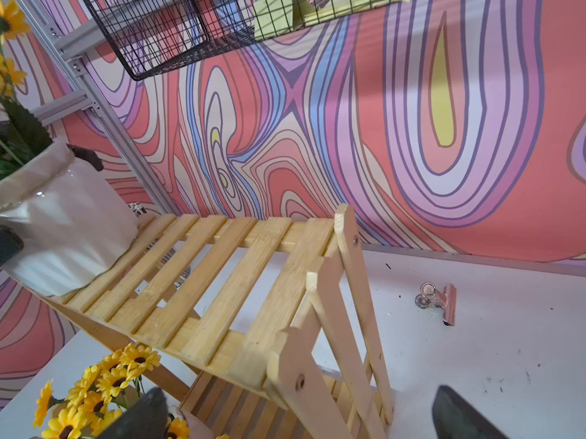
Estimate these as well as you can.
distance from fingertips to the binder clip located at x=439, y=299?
38.1 cm.
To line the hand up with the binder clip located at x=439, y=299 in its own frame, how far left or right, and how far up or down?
Right: 20.4 cm, down: 16.5 cm.
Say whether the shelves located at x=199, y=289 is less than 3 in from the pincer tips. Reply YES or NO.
NO.
